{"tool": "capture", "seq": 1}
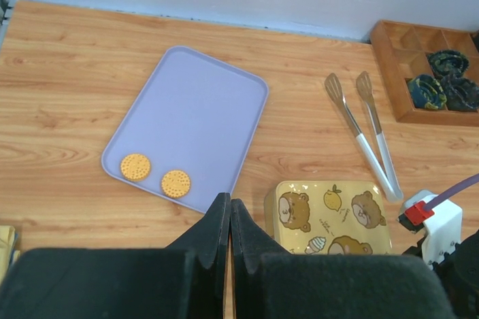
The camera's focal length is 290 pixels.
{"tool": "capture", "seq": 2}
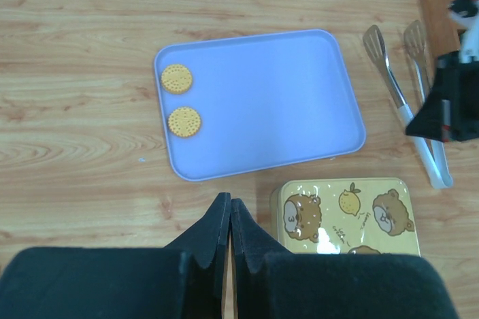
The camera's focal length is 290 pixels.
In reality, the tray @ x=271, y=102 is 8.7 inches wide.
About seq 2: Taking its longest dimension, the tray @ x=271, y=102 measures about 12.4 inches.
